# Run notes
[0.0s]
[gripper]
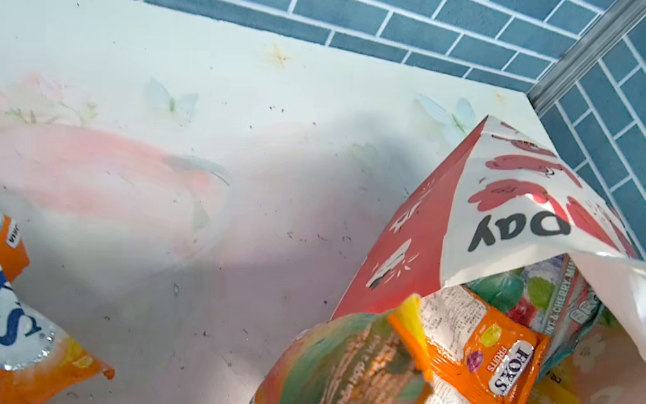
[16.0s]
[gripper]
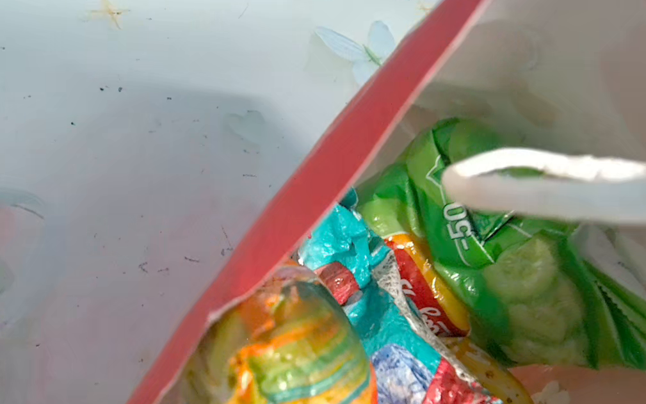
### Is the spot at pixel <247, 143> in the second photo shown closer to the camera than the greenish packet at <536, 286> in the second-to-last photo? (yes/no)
no

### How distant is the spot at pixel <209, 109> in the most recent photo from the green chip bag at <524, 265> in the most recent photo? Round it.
about 27 cm

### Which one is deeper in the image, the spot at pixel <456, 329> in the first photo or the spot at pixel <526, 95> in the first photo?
the spot at pixel <526, 95> in the first photo

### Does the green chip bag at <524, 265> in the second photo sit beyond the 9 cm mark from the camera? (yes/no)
yes

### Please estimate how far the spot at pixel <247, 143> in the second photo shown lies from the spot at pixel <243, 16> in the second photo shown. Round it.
about 14 cm

